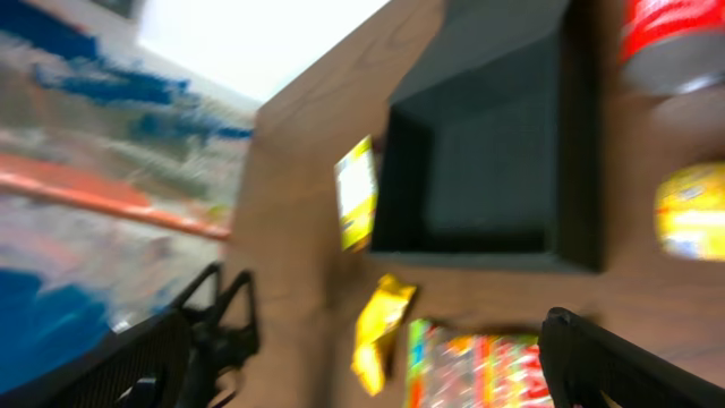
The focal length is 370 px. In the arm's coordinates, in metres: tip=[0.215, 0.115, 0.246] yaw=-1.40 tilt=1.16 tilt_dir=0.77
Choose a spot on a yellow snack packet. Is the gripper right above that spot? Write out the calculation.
Yellow snack packet: at (381, 316)
Where the gripper would land: (676, 360)
Gap right in the image ≈ -0.256 m
Gap up in the image ≈ 0.051 m
Image right, in the arm's axes = (cos(yaw), sin(yaw)) = (cos(-1.40), sin(-1.40)) = (0.170, -0.985)
Image up, in the arm's axes = (-sin(yaw), cos(yaw)) = (0.985, 0.170)
Move = gap right * image right + gap up * image up = -0.256 * (0.170, -0.985) + 0.051 * (0.985, 0.170) = (0.007, 0.261) m
Target = tip + move = (0.215, 0.115) + (0.007, 0.261) = (0.222, 0.376) m
Distance to move = sqrt(0.007^2 + 0.261^2) = 0.261 m
Lined up (within 0.02 m)? 0.261 >= 0.02, so no
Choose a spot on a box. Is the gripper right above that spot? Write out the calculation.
Box: at (489, 197)
Where the gripper would land: (676, 360)
Gap right in the image ≈ -0.109 m
Gap up in the image ≈ 0.155 m
Image right, in the arm's axes = (cos(yaw), sin(yaw)) = (cos(-1.40), sin(-1.40)) = (0.170, -0.985)
Image up, in the arm's axes = (-sin(yaw), cos(yaw)) = (0.985, 0.170)
Move = gap right * image right + gap up * image up = -0.109 * (0.170, -0.985) + 0.155 * (0.985, 0.170) = (0.134, 0.134) m
Target = tip + move = (0.215, 0.115) + (0.134, 0.134) = (0.349, 0.249) m
Distance to move = sqrt(0.134^2 + 0.134^2) = 0.190 m
Lined up (within 0.02 m)? 0.190 >= 0.02, so no
